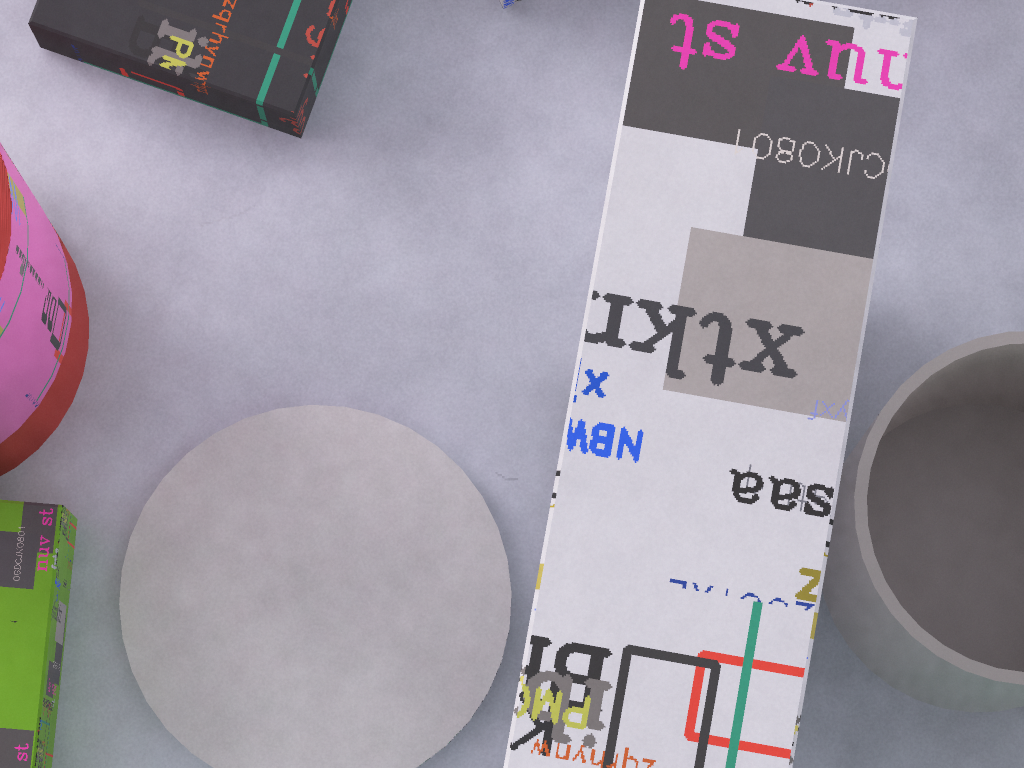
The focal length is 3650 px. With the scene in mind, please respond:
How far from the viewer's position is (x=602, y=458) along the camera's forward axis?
2.273ft

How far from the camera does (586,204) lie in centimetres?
97.6

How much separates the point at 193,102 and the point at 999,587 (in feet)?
0.820

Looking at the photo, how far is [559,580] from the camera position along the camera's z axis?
689 mm

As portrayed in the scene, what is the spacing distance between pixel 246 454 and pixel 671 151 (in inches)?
11.24

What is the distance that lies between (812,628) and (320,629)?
0.288m

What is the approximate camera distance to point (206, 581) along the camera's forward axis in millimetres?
956

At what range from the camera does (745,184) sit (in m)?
0.701

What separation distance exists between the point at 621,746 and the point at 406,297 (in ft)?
1.002

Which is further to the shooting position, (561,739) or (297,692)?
(297,692)

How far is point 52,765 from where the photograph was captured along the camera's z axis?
0.953 meters

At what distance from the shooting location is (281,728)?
951 mm

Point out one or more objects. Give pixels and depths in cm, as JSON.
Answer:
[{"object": "coaster", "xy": [315, 594], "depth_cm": 95.6}]

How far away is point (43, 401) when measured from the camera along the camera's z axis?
930mm

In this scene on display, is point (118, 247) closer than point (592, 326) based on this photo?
No

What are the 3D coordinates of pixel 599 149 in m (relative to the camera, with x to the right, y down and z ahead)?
(0.023, -0.063, 0.978)

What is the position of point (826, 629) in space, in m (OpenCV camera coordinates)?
(0.083, 0.064, 0.959)

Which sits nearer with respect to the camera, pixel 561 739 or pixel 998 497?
pixel 561 739
